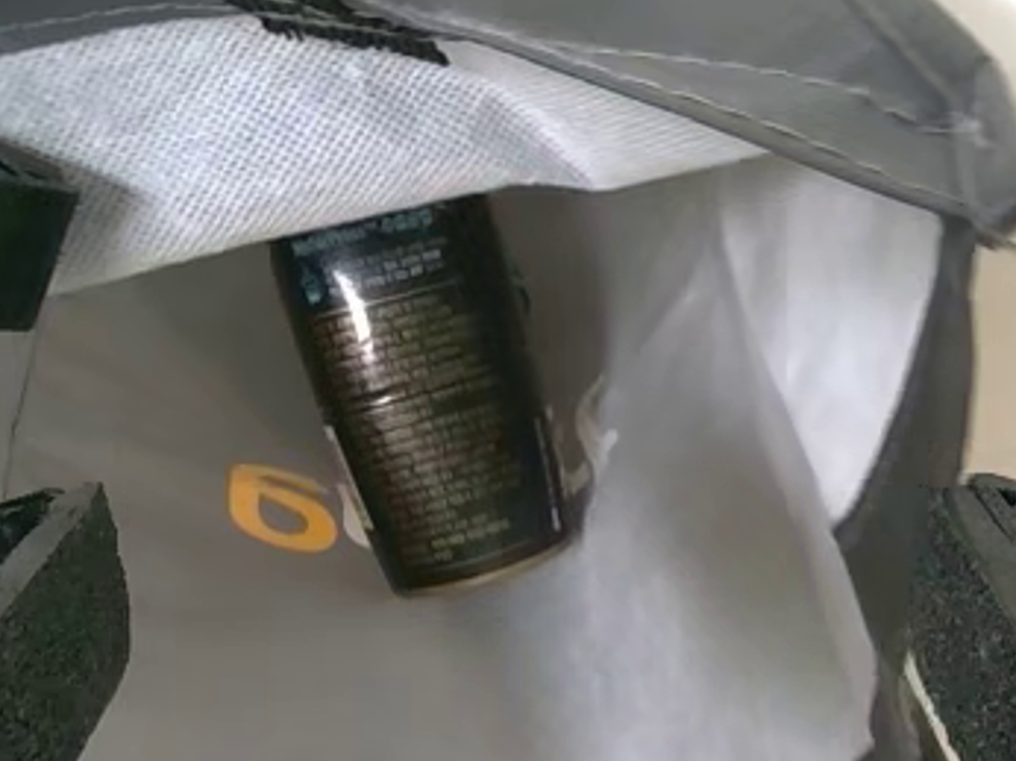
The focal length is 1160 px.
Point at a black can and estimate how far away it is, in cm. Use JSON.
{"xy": [400, 301], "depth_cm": 31.8}
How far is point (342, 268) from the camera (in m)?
0.314
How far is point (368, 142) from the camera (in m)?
0.169
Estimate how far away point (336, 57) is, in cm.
16.2
